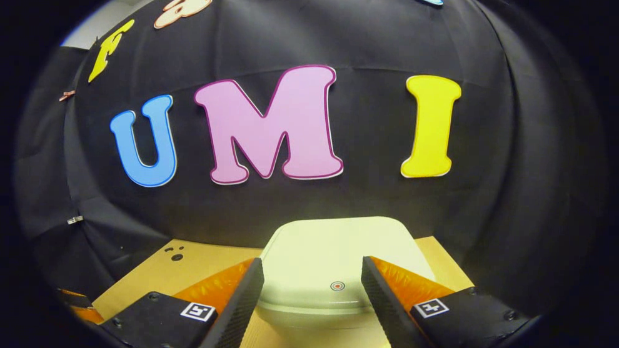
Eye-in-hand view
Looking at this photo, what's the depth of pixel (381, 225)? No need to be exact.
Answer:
28 cm
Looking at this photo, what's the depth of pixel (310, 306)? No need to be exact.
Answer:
14 cm
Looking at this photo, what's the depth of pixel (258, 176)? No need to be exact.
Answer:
50 cm
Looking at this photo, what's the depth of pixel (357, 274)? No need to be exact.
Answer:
18 cm
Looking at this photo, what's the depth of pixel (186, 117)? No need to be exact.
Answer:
44 cm
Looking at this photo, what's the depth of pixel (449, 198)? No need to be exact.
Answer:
51 cm
